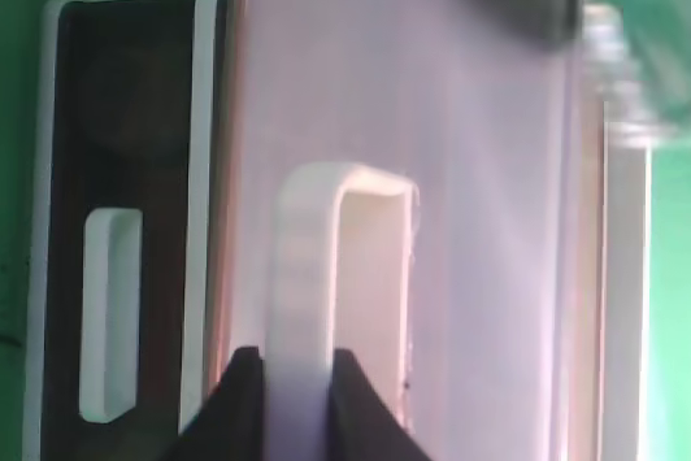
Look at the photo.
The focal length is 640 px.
From the viewpoint of this photo, the white handle located at (113, 229) is 261 millimeters away.
Physically, the white handle located at (113, 229) is about 85 millimeters in length.
